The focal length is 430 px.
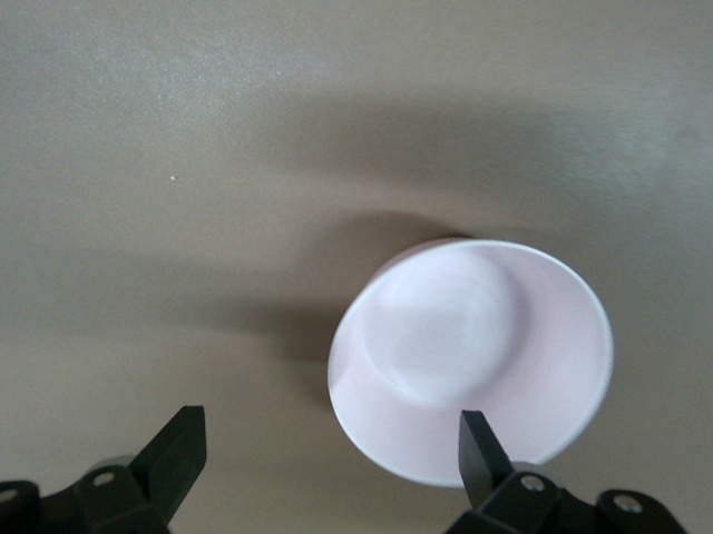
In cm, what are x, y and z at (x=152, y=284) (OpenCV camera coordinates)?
(-10.3, 0.6, 21.4)

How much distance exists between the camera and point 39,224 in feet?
0.663

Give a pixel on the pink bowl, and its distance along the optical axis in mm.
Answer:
[472, 356], 227 mm

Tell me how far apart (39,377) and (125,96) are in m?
0.158

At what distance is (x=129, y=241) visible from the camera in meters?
0.206

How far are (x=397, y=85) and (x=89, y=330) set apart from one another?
19.5 centimetres

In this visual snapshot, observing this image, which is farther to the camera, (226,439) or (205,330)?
(226,439)

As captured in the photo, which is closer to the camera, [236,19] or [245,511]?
[236,19]

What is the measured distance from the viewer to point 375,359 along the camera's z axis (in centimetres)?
22.3

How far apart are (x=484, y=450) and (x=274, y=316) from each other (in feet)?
0.425

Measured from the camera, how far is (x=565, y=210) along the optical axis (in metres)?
0.206

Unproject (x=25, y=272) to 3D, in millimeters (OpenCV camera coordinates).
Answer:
(-165, 0, 210)

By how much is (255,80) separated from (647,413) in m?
0.275

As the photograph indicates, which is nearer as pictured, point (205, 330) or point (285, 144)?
point (285, 144)

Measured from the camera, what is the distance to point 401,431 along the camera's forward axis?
220 millimetres

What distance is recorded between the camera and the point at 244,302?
0.218 meters

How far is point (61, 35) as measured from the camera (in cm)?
17.6

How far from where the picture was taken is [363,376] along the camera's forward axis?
0.725ft
